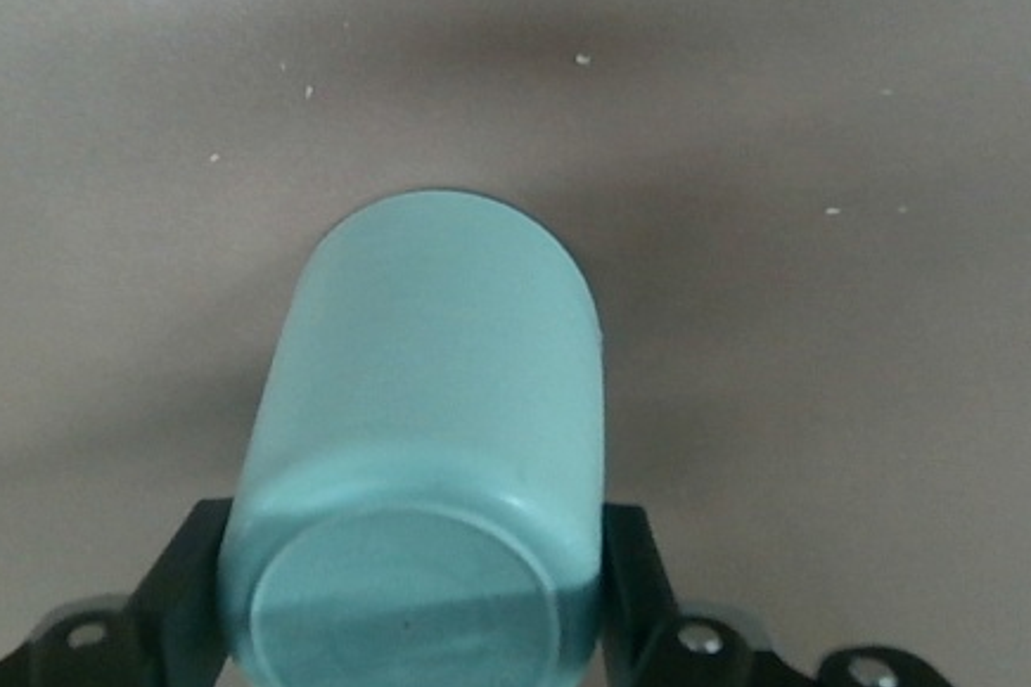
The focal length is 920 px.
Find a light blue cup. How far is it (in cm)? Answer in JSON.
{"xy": [411, 562], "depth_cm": 12.5}
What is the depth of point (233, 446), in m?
0.214
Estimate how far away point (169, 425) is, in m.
0.212
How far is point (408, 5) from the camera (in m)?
0.181
